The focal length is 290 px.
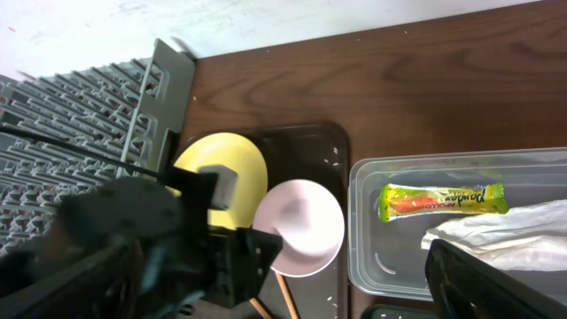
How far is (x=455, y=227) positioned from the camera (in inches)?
12.87

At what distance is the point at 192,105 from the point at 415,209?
0.430m

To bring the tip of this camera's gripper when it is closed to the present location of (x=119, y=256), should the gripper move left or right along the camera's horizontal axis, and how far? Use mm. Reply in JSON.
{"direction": "left", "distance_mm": 46}

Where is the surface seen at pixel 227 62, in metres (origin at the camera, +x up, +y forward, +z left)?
(0.189, 0.566, 0.106)

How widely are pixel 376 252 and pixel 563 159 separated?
23.3 cm

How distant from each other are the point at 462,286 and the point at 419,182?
31.4 centimetres

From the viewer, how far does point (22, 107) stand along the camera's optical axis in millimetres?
664

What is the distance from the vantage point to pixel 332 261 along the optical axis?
1.226ft

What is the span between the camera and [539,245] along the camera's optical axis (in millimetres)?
294

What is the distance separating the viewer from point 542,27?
38.4cm

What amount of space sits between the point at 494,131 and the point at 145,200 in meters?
0.404

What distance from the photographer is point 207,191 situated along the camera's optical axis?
0.270m

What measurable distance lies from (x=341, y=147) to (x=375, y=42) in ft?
0.616

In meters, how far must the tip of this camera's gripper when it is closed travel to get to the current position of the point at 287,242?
0.317

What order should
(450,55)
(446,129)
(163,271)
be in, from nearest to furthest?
1. (163,271)
2. (446,129)
3. (450,55)

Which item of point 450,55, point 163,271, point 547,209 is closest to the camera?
point 163,271

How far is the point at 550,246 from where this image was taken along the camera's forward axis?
0.292 m

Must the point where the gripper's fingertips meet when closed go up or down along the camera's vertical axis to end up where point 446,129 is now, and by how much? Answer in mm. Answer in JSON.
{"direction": "up", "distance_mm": 73}

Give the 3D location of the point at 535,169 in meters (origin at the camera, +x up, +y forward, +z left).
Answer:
(-0.013, 0.328, -0.294)

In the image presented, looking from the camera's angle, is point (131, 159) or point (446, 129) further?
point (131, 159)

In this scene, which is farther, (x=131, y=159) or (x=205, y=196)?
(x=131, y=159)

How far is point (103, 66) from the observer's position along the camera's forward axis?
0.644 meters

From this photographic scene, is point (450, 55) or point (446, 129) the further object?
point (450, 55)

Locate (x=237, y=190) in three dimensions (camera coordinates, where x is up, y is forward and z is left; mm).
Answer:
(-50, 456, 68)

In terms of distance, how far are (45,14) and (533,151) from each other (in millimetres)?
785

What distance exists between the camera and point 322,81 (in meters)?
0.477

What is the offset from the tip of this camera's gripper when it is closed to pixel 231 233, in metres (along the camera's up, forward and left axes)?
(-0.034, 0.167, 0.045)
